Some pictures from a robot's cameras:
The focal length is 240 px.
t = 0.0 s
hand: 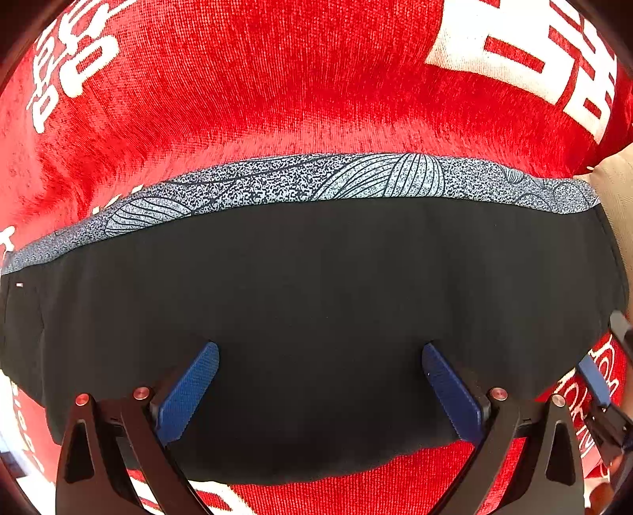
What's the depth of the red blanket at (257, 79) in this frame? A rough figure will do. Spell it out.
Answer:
one hundred forty-nine millimetres
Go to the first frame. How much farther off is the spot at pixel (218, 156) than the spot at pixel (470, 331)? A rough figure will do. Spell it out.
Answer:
eighty millimetres
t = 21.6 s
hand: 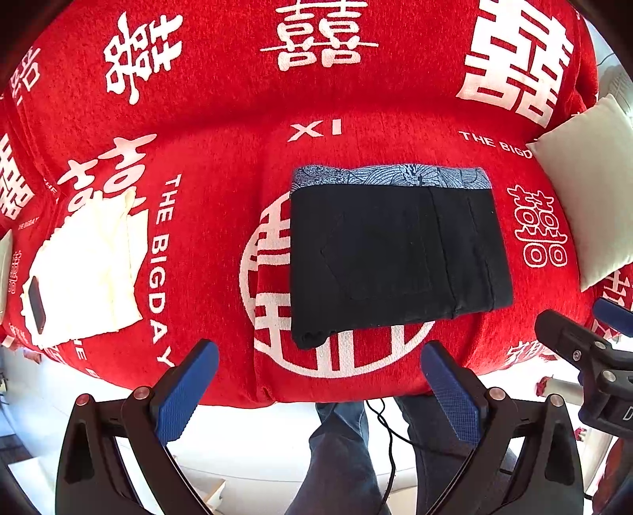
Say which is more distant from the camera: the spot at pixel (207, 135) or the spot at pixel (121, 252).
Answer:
the spot at pixel (207, 135)
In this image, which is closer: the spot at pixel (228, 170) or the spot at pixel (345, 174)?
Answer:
the spot at pixel (345, 174)
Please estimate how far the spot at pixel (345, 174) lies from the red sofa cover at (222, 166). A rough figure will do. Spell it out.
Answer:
two hundred thirty-nine millimetres
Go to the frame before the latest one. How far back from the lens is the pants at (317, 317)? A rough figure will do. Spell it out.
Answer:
one hundred twenty-three millimetres
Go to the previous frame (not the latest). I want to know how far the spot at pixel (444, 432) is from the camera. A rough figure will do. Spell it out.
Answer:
ninety-seven millimetres
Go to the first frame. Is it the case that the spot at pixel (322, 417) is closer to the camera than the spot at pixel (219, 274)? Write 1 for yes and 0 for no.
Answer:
1
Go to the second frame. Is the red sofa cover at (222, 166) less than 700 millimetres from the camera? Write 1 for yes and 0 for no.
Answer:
1
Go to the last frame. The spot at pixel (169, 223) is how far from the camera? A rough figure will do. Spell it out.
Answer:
three hundred thirty-five millimetres
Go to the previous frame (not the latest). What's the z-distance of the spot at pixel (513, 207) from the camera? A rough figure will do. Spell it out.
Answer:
one hundred thirty-eight millimetres
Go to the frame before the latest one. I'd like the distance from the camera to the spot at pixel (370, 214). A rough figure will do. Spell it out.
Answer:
one hundred thirty-eight millimetres
